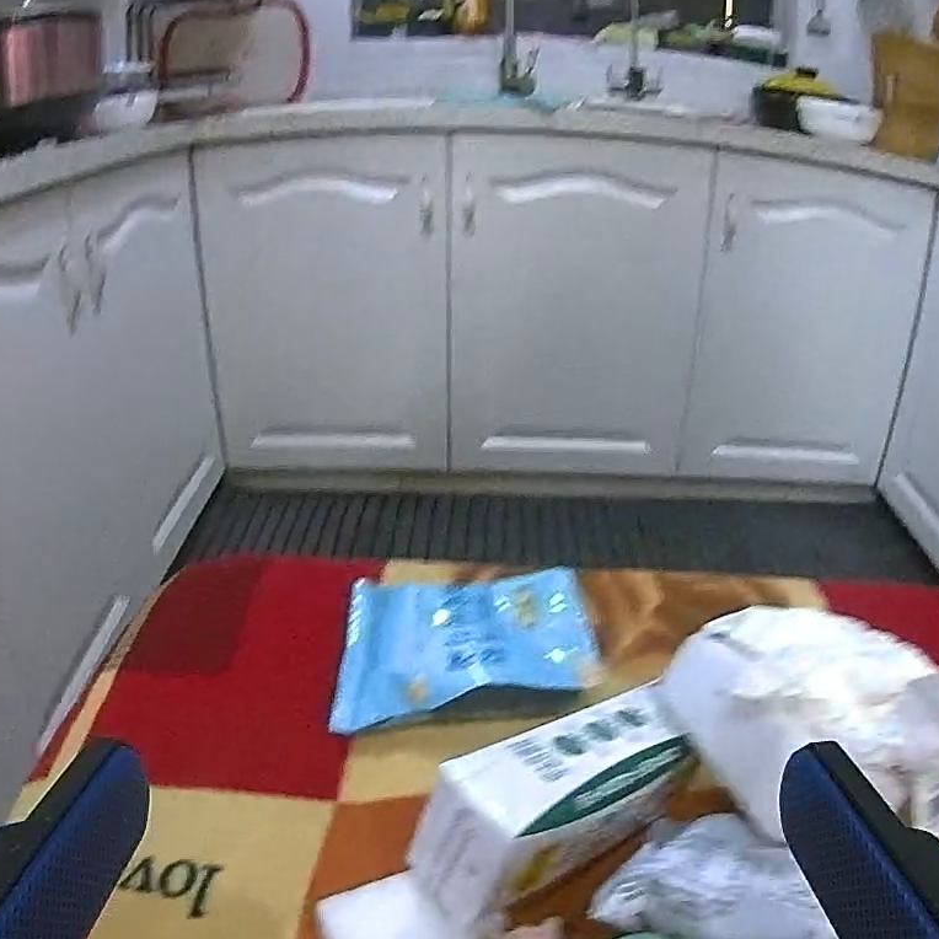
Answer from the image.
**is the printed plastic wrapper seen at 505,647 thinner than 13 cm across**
Yes

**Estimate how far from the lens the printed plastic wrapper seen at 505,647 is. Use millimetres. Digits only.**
329

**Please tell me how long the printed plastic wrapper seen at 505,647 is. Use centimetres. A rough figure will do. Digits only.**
12

